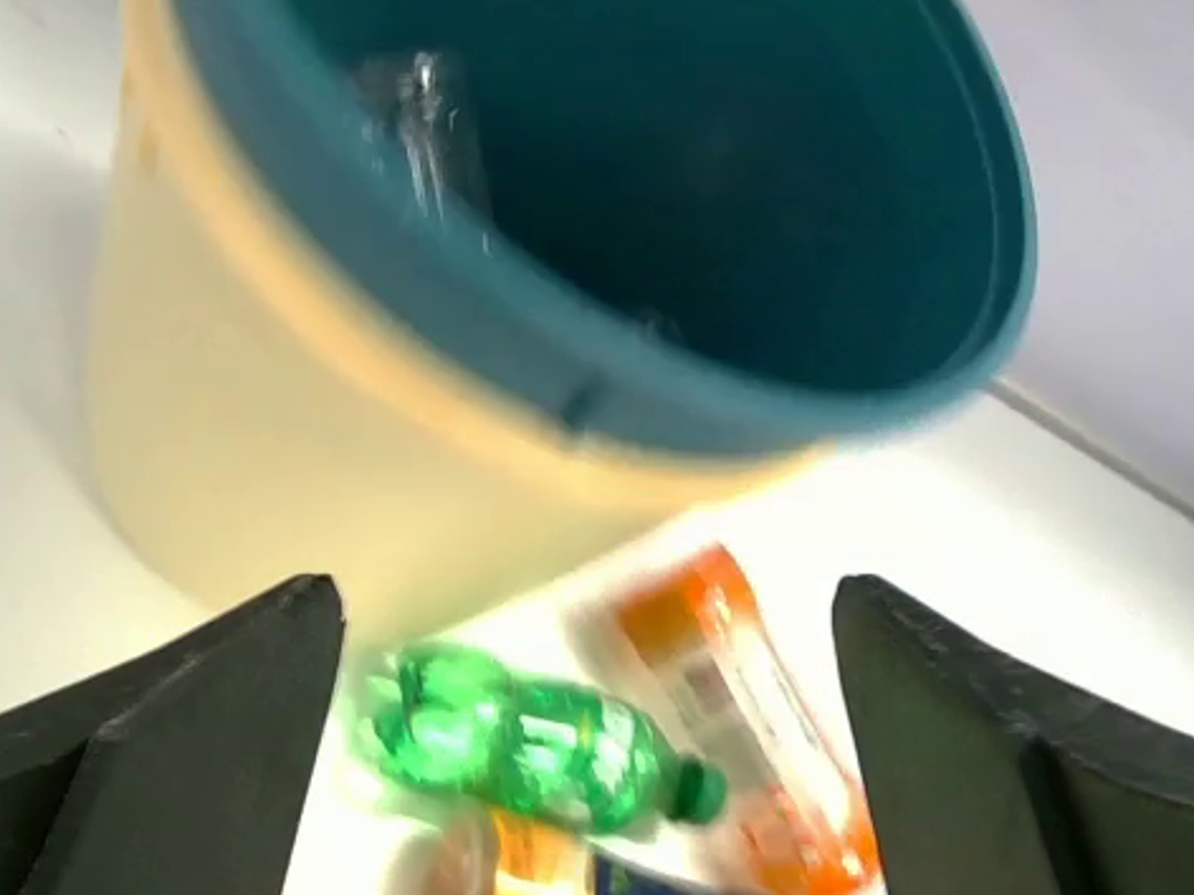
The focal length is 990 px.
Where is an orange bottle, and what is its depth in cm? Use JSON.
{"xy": [691, 633], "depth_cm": 45.9}
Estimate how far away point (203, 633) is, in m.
0.117
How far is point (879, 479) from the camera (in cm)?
66.7
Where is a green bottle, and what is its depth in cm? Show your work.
Position in the image: (555, 749)
Edges: (533, 816), (568, 684)
Span in the image = sqrt((568 - 533)^2 + (816 - 684)^2) = 137 px
True span: about 5.3 cm
Distance from the camera = focal length * true span / span in the image = 990 * 5.3 / 137 = 38.3 cm
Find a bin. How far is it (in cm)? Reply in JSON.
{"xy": [352, 388], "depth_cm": 21.8}
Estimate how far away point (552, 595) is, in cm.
48.6
